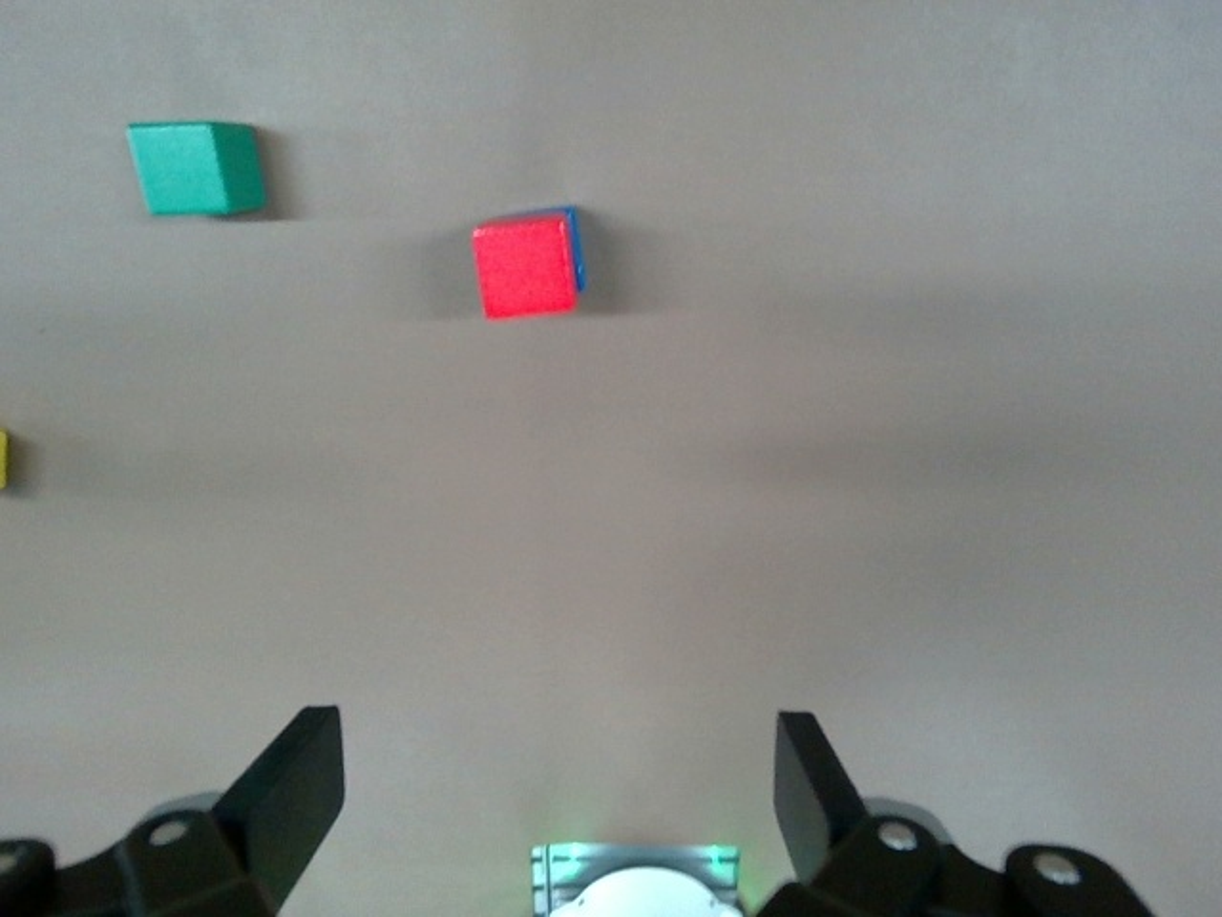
If a spotlight crossed the photo starting at the left edge, would it light the blue cube at (x=197, y=167) after or before lighting the centre?
Before
Leave the rightmost of the two items and take the other. Which one gets taken, the blue cube at (x=197, y=167) or the red block at (x=524, y=253)?
The blue cube
